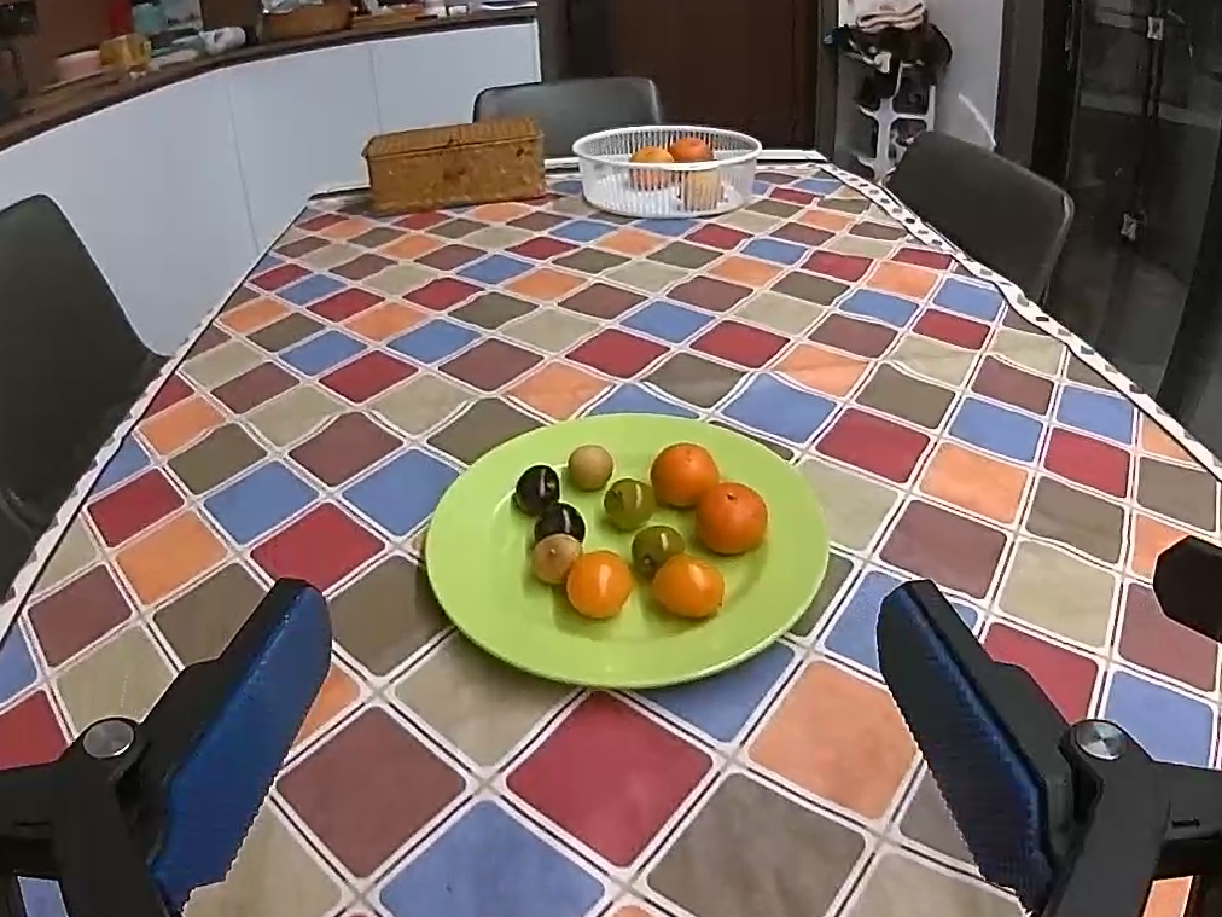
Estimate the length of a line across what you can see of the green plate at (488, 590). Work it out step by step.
Physical size: about 21.7 cm
Edges: (424, 551), (827, 551)
Apparent size = 827 - 424 = 403 px
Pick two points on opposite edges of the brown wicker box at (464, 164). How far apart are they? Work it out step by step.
Physical size: about 24.9 cm
Edges: (369, 175), (543, 155)
Apparent size = sqrt((543 - 369)^2 + (175 - 155)^2) = 175 px
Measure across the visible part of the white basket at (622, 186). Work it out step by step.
Physical size: about 23.1 cm
Edges: (581, 170), (756, 170)
Apparent size = 756 - 581 = 175 px
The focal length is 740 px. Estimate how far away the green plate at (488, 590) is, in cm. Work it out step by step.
Depth = focal length * physical size / apparent size = 740 * 21.7 / 403 = 39.8 cm
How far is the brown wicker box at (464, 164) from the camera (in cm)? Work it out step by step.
Depth = focal length * physical size / apparent size = 740 * 24.9 / 175 = 105.3 cm
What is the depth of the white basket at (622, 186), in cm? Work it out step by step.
Depth = focal length * physical size / apparent size = 740 * 23.1 / 175 = 97.7 cm
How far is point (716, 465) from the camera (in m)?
0.45
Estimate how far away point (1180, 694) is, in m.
0.28
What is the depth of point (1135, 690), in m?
0.29
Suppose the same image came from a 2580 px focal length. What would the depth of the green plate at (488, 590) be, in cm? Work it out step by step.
Depth = focal length * physical size / apparent size = 2580 * 21.7 / 403 = 138.9 cm
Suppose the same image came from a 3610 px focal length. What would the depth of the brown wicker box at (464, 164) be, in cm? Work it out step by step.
Depth = focal length * physical size / apparent size = 3610 * 24.9 / 175 = 513.7 cm
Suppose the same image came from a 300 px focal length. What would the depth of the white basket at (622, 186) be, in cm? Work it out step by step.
Depth = focal length * physical size / apparent size = 300 * 23.1 / 175 = 39.6 cm
